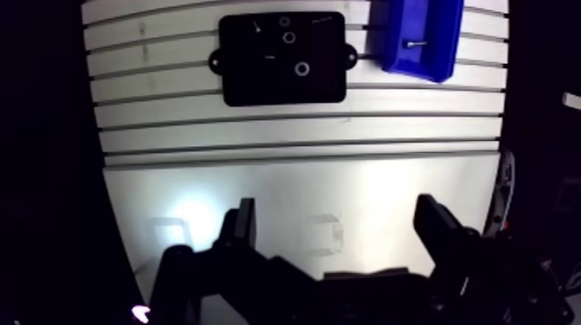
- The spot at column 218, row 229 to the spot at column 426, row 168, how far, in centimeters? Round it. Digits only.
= 42
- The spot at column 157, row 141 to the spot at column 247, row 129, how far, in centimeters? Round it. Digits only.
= 17
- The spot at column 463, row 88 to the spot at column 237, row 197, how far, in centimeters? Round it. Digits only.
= 47
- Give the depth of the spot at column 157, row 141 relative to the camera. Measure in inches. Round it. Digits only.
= 23
